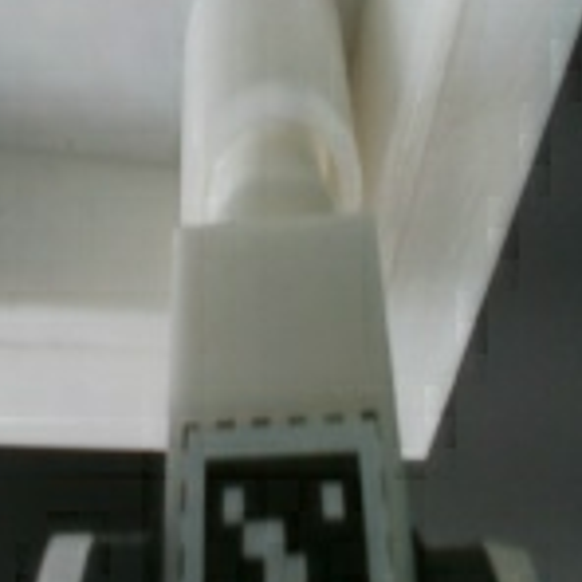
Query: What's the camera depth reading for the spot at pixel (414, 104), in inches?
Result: 4.3
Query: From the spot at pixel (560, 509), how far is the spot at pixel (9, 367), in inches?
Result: 7.5
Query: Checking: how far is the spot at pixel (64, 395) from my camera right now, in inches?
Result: 5.2
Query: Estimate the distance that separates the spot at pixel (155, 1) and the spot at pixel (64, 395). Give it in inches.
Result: 2.0
